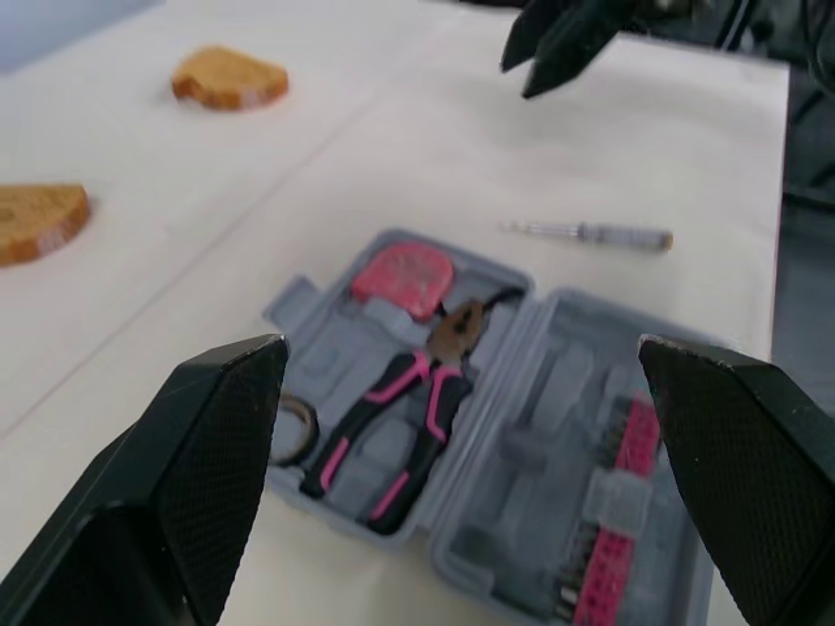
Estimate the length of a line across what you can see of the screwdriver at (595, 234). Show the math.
Actual span ≈ 13.0 cm
Edge pixels: (502, 225), (673, 242)
Span in the image = √((673 − 502)² + (242 − 225)²) = 172 px
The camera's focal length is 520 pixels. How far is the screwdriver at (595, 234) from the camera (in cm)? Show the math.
Depth = focal length × actual span ÷ span in the image = 520 × 13.0 ÷ 172 = 39.3 cm
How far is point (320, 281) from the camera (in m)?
0.367
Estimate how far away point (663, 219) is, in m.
0.419
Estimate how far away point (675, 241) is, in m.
0.403
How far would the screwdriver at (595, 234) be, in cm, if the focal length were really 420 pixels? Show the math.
Depth = focal length × actual span ÷ span in the image = 420 × 13.0 ÷ 172 = 31.7 cm
